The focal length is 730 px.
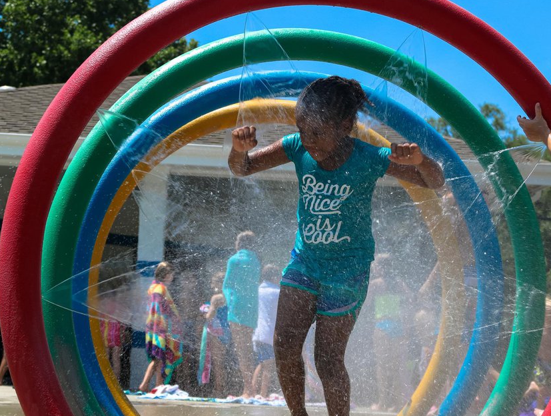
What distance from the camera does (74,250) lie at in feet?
11.5

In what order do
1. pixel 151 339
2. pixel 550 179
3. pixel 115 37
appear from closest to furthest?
pixel 115 37 → pixel 151 339 → pixel 550 179

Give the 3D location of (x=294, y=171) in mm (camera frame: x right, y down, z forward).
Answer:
(91, -181, 3580)

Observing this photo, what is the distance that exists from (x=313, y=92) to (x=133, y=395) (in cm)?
571

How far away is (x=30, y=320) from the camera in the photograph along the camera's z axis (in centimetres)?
277

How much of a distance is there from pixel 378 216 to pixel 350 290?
19.8 inches

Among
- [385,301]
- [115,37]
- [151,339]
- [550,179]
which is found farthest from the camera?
[550,179]

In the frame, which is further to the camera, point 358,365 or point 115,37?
point 358,365

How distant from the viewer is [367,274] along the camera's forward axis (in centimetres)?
321

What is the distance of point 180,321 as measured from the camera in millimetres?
3484

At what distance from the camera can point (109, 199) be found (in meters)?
3.97

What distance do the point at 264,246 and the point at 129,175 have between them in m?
1.02

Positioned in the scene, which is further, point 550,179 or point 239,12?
point 550,179

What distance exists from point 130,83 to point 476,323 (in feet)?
32.0

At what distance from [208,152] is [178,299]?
2852 millimetres

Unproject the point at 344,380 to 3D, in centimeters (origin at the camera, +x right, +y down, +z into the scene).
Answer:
(29, 73, 311)

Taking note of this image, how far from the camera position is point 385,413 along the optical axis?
371 centimetres

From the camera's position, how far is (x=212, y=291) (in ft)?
11.5

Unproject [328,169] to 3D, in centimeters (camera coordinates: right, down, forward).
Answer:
(23, -17, 321)

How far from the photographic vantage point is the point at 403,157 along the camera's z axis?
3069mm

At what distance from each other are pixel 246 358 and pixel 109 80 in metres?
1.61

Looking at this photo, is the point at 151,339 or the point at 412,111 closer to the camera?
the point at 412,111

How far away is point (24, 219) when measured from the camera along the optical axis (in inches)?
110
